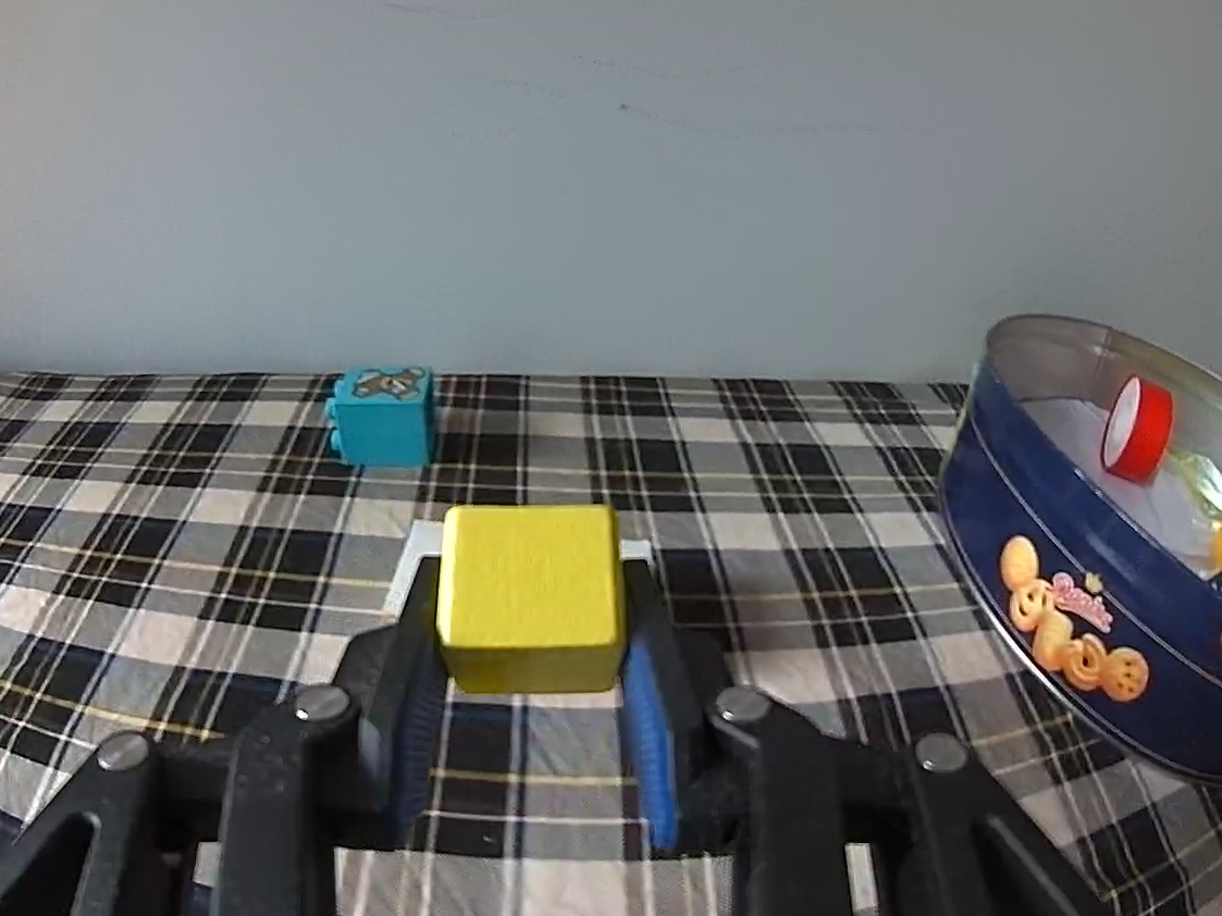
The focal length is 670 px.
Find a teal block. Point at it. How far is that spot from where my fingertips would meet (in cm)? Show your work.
Where the fingertips would meet: at (532, 584), depth ≈ 13.1 cm
Teal block: at (384, 415), depth ≈ 26.2 cm
Ahead = object depth - fingertip depth = 26.2 - 13.1 = 13.1 cm
Right of the fingertips ≈ -5.9 cm
Down from the fingertips ≈ -3.3 cm
Distance = √(ahead² + right² + down²) = √(13.1² + (-5.9)² + (-3.3)²) = 14.7 cm
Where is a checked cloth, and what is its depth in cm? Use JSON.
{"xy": [9, 540], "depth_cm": 21.5}
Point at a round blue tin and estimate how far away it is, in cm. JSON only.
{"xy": [1086, 627], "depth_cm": 14.9}
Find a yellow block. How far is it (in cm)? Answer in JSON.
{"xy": [528, 610], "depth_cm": 9.6}
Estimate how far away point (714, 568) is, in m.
0.226
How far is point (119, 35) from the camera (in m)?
0.259
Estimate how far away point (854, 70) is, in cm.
27.4
